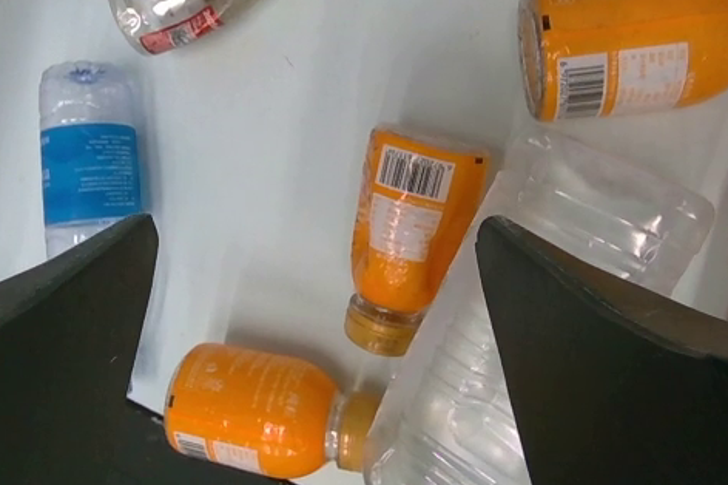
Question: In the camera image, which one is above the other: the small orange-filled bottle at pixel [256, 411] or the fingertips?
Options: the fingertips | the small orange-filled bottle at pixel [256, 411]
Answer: the fingertips

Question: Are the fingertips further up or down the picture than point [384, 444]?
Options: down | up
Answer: up

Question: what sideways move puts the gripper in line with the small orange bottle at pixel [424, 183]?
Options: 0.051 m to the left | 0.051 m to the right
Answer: 0.051 m to the right

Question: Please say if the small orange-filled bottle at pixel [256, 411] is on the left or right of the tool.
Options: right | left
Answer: left

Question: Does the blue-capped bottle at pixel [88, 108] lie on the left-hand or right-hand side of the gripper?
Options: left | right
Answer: left

